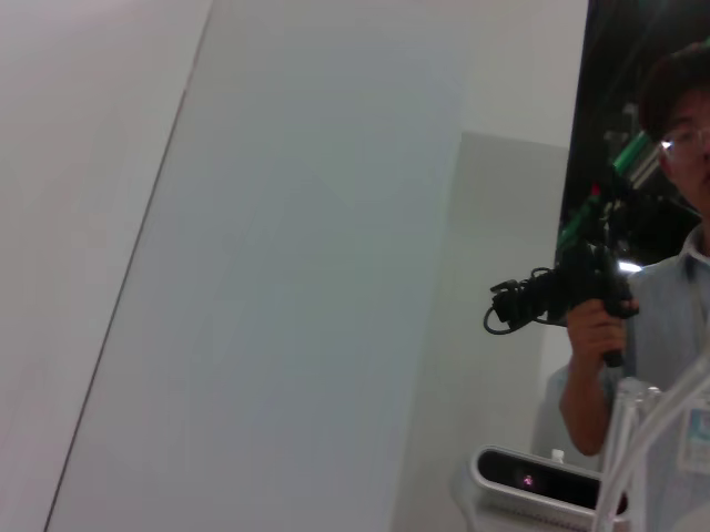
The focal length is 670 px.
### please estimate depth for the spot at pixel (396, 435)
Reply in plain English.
I'd estimate 82.2 cm.

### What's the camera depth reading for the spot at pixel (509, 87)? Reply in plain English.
The spot at pixel (509, 87) sits about 214.8 cm away.

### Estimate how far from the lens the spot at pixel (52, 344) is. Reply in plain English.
Approximately 72.0 cm.

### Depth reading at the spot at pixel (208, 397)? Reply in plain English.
It's roughly 81.4 cm from the lens.

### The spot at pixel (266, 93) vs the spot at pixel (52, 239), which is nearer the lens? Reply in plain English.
The spot at pixel (52, 239), I think.

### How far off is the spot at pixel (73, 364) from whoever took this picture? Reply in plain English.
Close to 77.1 cm.

